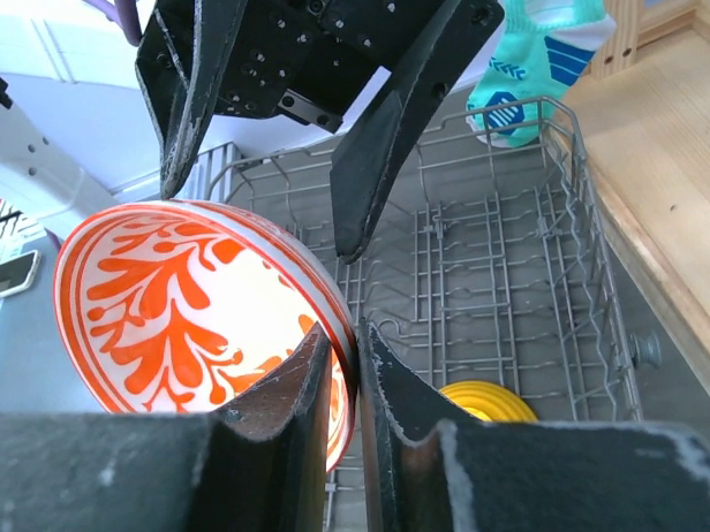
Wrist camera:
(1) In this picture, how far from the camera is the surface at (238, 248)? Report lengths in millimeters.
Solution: 180
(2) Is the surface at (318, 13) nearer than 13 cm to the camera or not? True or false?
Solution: False
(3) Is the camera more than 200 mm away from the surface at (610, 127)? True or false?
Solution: True
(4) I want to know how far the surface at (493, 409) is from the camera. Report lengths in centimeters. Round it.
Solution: 39
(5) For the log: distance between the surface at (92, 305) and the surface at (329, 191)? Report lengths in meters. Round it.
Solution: 0.49
